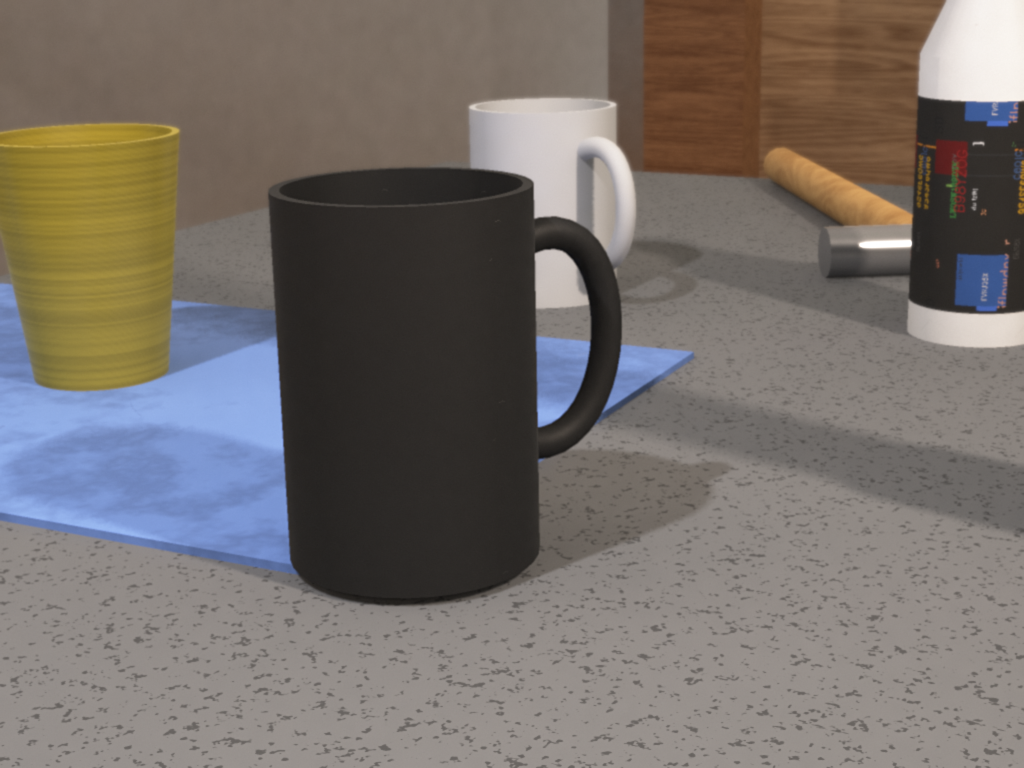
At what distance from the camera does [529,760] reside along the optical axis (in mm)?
367

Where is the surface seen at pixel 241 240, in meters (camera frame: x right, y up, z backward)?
(-0.167, 0.088, -1.003)

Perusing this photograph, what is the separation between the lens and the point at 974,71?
686mm

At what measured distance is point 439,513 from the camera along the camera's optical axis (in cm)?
44.5

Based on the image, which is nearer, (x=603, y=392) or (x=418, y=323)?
(x=418, y=323)

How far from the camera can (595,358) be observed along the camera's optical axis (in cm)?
50.2

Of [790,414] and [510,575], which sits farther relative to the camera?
[790,414]

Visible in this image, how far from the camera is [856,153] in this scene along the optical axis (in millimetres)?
2902

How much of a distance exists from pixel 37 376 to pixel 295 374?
0.26m

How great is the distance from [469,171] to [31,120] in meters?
3.58

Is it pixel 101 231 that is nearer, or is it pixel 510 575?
pixel 510 575

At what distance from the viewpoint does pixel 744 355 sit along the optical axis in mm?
710

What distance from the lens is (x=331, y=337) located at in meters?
0.43

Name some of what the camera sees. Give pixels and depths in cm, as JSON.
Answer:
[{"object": "mug", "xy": [421, 373], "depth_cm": 43.4}]

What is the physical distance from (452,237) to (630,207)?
0.35 meters

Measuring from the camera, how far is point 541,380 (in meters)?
0.67

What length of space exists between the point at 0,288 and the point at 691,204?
0.46 m

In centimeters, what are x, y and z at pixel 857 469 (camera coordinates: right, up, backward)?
(11.8, -2.9, -55.8)
